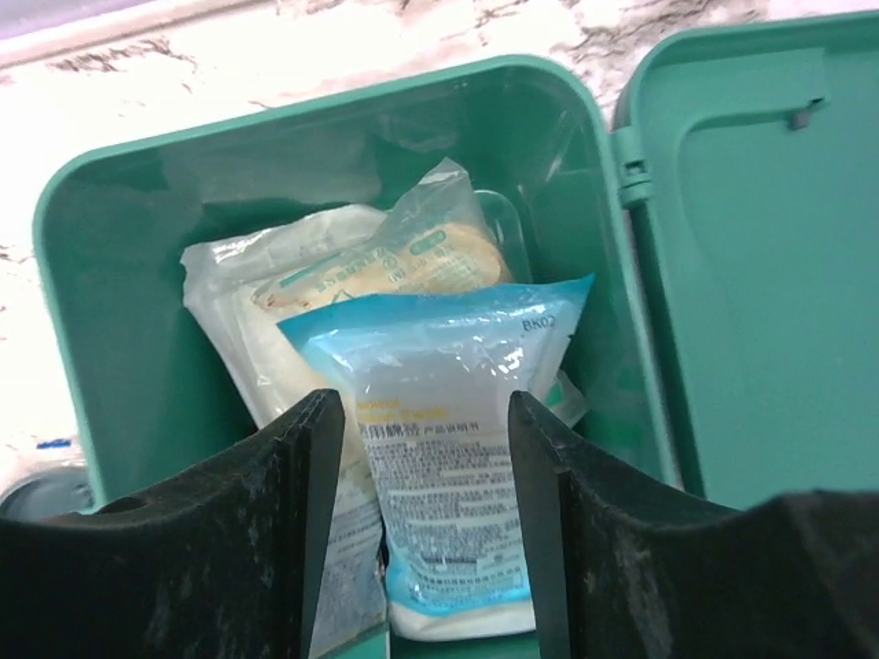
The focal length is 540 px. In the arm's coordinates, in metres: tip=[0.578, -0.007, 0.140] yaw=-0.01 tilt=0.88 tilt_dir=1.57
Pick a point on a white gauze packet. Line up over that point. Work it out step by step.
White gauze packet: pixel (431, 367)
Going straight down, the gripper lands at: (428, 393)
Gap right in the picture ≈ 0.002 m
Gap up in the picture ≈ 0.009 m
Picture right, in the arm's axes = (cos(yaw), sin(yaw)) = (cos(-0.01), sin(-0.01)) = (1.000, -0.010)
Picture up, in the arm's axes = (-sin(yaw), cos(yaw)) = (0.010, 1.000)
Move = gap right · picture right + gap up · picture up = 0.002 · (1.000, -0.010) + 0.009 · (0.010, 1.000) = (0.002, 0.009) m
New position = tip + move = (0.578, -0.007) + (0.002, 0.009) = (0.580, 0.002) m
Length of the move = √(0.002² + 0.009²) = 0.009 m
Lined up to begin with (within 0.02 m)? 0.009 < 0.02, so yes
